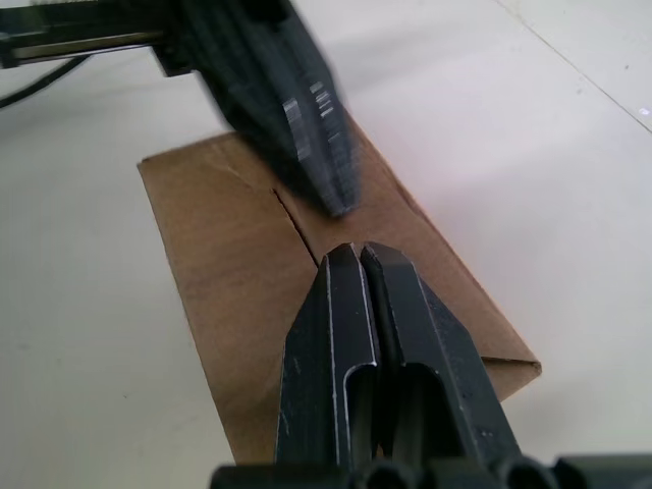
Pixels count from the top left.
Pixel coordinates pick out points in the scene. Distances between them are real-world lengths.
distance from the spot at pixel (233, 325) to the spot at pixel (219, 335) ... 4 mm
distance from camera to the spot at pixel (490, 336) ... 97 mm
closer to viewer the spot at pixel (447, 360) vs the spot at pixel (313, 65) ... The spot at pixel (447, 360)
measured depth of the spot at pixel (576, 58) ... 254 mm
